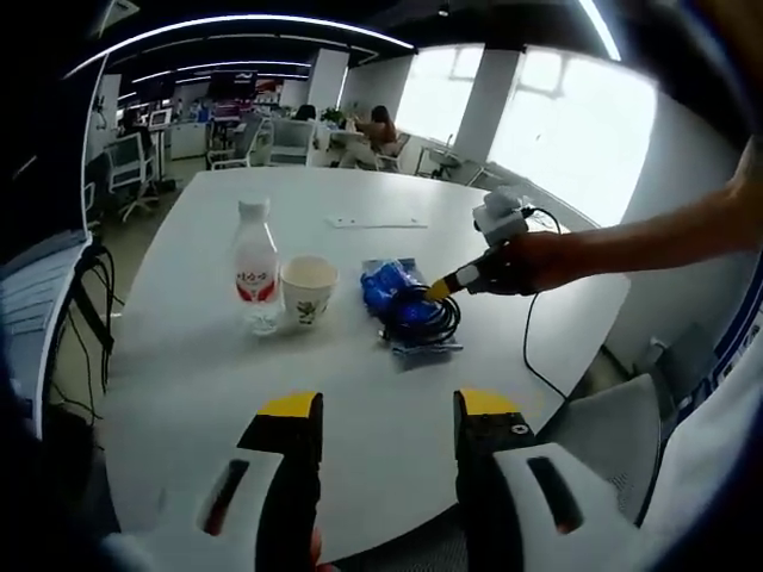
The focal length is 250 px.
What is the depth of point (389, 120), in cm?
259.0
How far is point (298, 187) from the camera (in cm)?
75.5
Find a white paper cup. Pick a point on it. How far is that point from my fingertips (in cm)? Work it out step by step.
Where the fingertips would meet: at (384, 380), depth ≈ 12.4 cm
White paper cup: at (308, 277), depth ≈ 32.1 cm
Forward = object depth − fingertip depth = 32.1 − 12.4 = 19.7 cm
Right of the fingertips ≈ -10.4 cm
Down from the fingertips ≈ -5.9 cm
Total distance = √(forward² + right² + down²) = √(19.7² + (-10.4)² + (-5.9)²) = 23.0 cm
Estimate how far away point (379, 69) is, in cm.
413.1
